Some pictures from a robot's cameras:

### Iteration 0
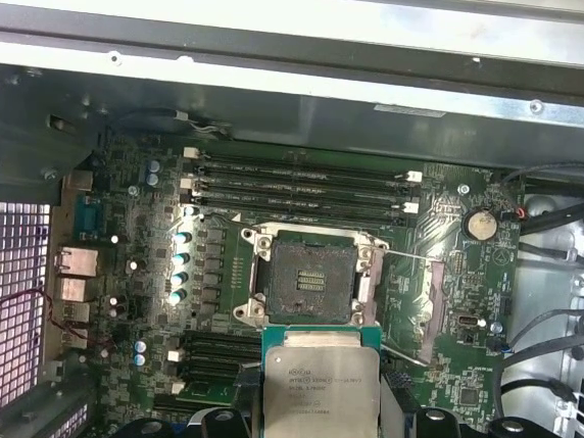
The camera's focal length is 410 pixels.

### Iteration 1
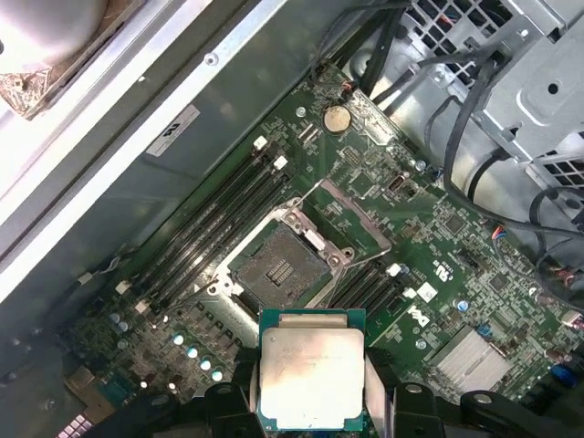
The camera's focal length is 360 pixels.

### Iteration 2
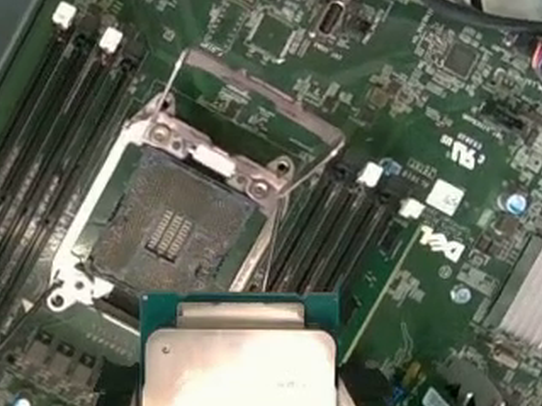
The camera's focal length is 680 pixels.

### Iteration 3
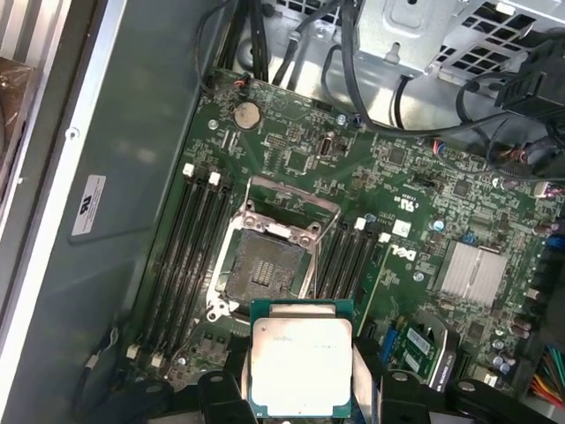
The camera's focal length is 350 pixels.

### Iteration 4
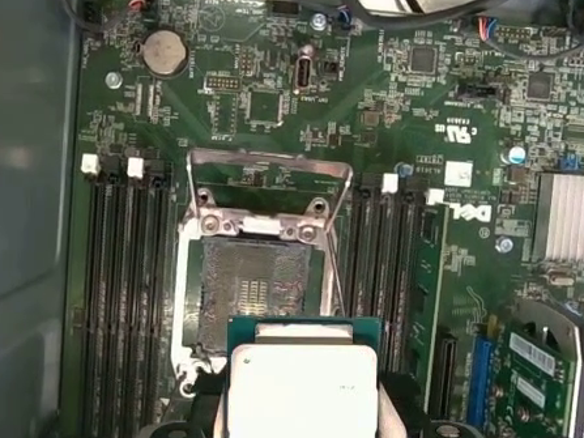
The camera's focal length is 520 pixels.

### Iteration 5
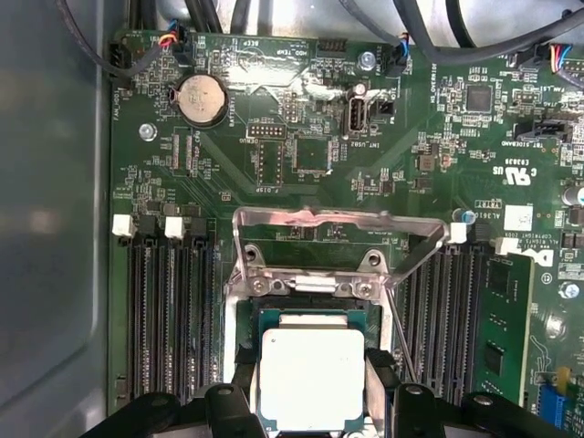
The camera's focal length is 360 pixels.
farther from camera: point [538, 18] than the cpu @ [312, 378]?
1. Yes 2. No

1. Yes

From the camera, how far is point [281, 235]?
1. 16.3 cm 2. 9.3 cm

1. 16.3 cm

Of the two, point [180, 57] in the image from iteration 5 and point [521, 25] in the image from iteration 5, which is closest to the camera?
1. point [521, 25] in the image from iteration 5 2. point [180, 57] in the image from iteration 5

2. point [180, 57] in the image from iteration 5

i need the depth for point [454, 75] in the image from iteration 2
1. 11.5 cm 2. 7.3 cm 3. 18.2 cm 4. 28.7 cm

4. 28.7 cm

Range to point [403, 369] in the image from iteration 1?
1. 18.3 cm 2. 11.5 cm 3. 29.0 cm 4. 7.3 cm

3. 29.0 cm

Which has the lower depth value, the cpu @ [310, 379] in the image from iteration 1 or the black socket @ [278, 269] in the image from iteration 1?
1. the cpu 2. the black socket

1. the cpu

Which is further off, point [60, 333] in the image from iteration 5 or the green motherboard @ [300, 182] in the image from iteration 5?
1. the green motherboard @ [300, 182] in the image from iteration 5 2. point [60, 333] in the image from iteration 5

1. the green motherboard @ [300, 182] in the image from iteration 5

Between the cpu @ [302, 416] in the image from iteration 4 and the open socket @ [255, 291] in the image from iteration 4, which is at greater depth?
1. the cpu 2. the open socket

2. the open socket

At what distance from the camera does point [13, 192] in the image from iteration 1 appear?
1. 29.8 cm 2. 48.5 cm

1. 29.8 cm

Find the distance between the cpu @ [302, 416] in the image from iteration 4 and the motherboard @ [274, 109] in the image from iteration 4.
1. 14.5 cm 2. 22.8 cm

1. 14.5 cm

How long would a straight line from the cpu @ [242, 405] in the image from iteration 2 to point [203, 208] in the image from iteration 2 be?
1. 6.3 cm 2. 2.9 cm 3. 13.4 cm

3. 13.4 cm

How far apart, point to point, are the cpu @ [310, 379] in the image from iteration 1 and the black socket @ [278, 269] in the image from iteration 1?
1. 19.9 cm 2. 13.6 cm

2. 13.6 cm

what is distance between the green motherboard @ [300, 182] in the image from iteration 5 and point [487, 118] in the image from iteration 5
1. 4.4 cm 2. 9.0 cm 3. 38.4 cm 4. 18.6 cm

2. 9.0 cm

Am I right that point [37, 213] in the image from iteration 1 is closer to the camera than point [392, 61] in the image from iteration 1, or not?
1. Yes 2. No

1. Yes

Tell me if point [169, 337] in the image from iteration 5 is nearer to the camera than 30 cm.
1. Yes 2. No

1. Yes

